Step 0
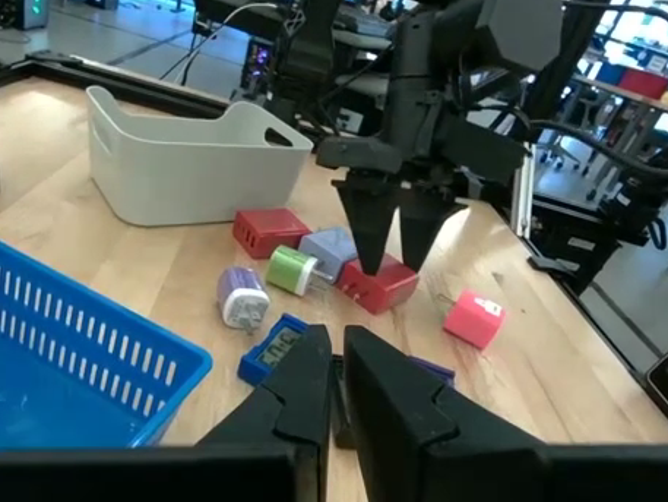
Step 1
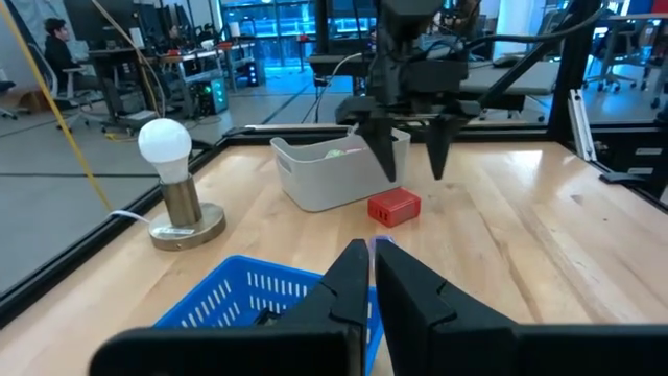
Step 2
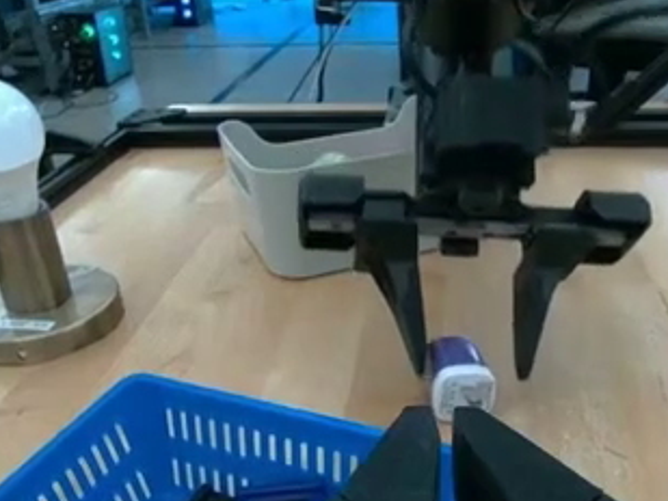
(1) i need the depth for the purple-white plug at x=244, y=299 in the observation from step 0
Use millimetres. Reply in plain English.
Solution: About 344 mm from the camera.
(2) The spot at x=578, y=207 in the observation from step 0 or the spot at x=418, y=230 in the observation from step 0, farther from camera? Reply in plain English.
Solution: That would be the spot at x=578, y=207 in the observation from step 0.
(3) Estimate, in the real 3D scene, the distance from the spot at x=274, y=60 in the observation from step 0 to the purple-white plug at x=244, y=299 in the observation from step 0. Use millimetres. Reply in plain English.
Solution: It's about 456 mm.
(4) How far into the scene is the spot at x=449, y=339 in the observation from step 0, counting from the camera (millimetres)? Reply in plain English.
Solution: Looks like 441 mm.
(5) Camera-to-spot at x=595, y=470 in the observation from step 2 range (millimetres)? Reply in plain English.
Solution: Somewhere near 331 mm.
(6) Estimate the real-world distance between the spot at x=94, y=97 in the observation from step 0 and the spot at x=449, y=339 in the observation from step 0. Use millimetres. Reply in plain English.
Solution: About 421 mm, straight-line.
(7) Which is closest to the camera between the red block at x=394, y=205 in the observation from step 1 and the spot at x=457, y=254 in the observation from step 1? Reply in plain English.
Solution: It's the spot at x=457, y=254 in the observation from step 1.
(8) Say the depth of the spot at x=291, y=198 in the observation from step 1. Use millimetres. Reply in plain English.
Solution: Depth: 582 mm.
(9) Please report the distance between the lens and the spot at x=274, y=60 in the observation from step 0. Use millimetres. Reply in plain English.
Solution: 679 mm, roughly.
